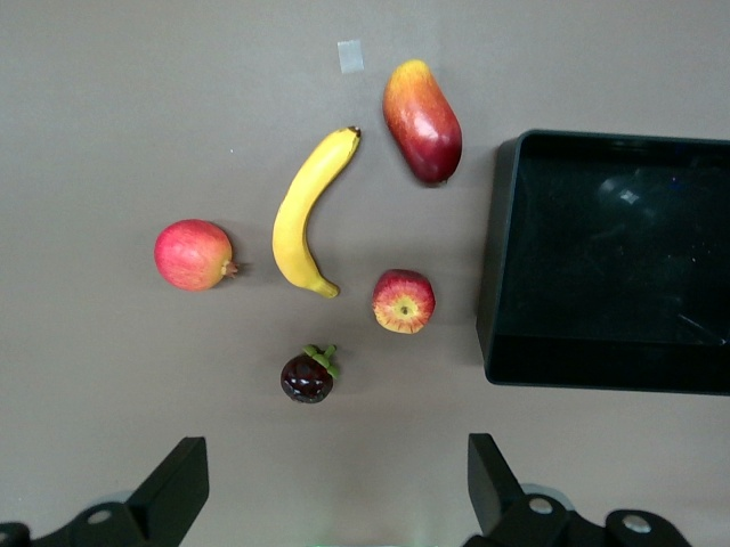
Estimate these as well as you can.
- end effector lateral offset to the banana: left by 26 millimeters
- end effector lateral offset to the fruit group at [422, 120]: right by 62 millimeters
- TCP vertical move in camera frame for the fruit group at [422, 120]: up
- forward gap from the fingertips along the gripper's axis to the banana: 307 millimeters
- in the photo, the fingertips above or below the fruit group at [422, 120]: below
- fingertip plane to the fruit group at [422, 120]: 279 millimeters
